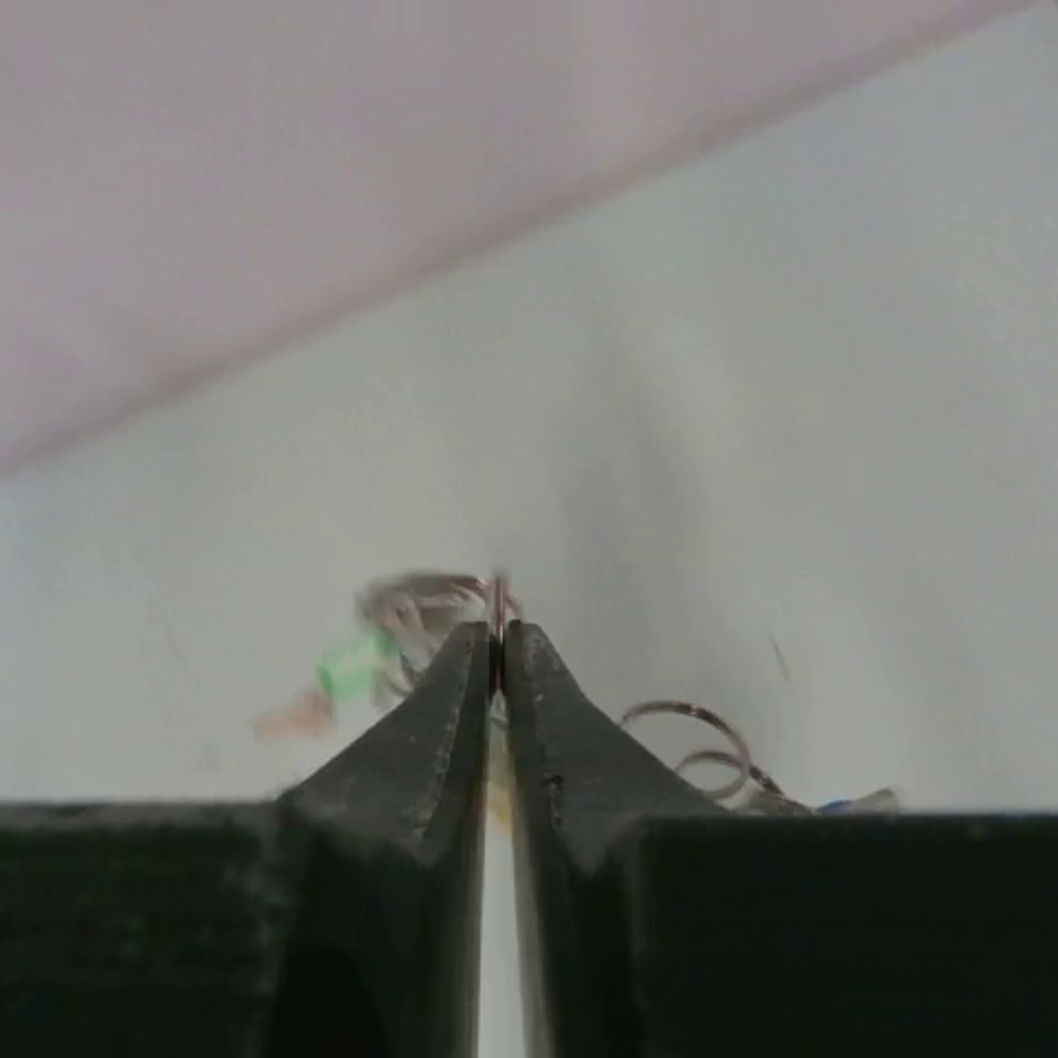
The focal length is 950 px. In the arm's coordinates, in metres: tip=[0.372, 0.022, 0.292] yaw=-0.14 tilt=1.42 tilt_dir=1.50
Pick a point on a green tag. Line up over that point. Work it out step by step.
Green tag: at (353, 662)
Spot straight below the gripper: (810, 899)
Gap right in the picture: about -0.219 m
Gap up in the picture: about 0.134 m
Picture right, in the arm's axes = (cos(yaw), sin(yaw)) = (cos(-0.14), sin(-0.14)) = (0.990, -0.140)
Picture up, in the arm's axes = (-sin(yaw), cos(yaw)) = (0.140, 0.990)
Move = gap right * picture right + gap up * picture up = -0.219 * (0.990, -0.140) + 0.134 * (0.140, 0.990) = (-0.198, 0.163) m
Goal = tip + move = (0.372, 0.022) + (-0.198, 0.163) = (0.174, 0.185) m
Length of the move = sqrt((-0.198)^2 + 0.163^2) = 0.256 m
Already lined up (within 0.02 m)? 0.256 >= 0.02, so no
